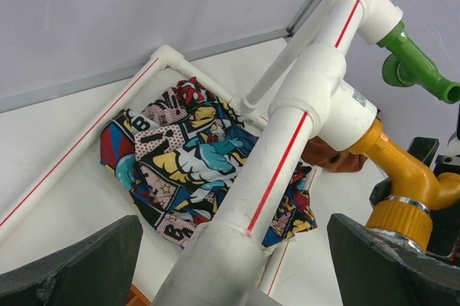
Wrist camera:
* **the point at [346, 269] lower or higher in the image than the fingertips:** lower
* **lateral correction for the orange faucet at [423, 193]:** right
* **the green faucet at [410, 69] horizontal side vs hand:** right
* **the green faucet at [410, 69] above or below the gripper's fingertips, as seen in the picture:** above
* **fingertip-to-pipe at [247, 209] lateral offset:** 7 mm to the right
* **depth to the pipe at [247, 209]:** 148 mm
